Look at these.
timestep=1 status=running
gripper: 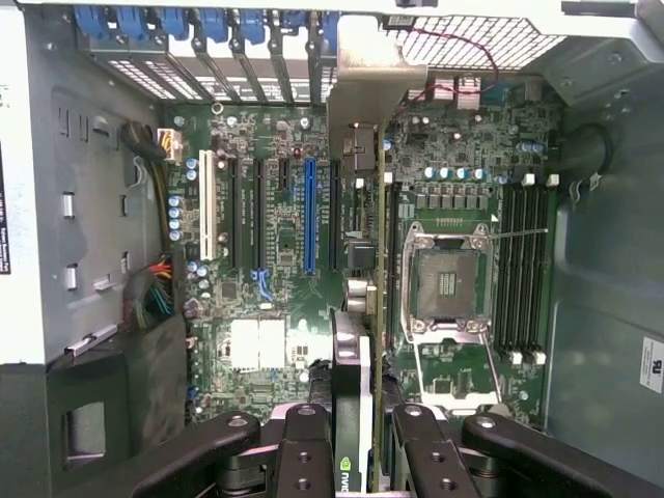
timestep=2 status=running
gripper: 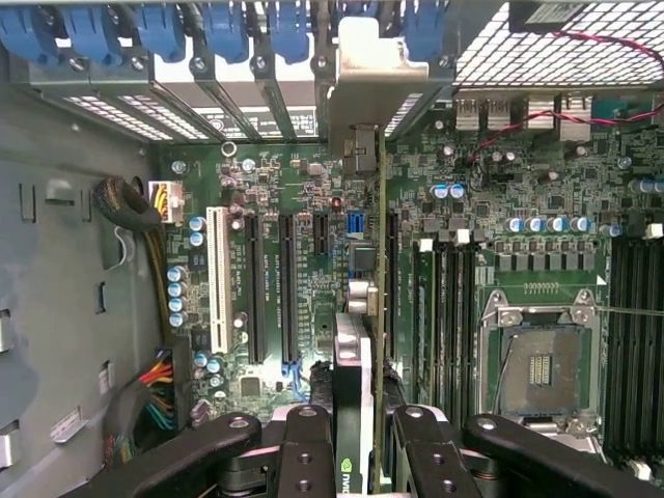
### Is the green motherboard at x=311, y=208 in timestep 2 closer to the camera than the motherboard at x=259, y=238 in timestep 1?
Yes

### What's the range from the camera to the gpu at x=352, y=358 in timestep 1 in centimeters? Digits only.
12.7

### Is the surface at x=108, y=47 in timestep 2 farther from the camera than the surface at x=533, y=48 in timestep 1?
No

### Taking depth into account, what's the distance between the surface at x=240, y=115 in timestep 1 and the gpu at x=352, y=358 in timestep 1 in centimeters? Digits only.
25.5

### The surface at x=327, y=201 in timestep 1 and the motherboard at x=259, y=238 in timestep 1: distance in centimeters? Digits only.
6.2

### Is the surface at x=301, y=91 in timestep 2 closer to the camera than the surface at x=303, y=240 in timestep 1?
Yes

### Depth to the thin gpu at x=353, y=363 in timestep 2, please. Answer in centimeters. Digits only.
12.5

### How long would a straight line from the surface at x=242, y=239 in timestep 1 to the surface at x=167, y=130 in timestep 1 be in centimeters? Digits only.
9.9

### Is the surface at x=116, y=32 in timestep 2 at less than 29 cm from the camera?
Yes

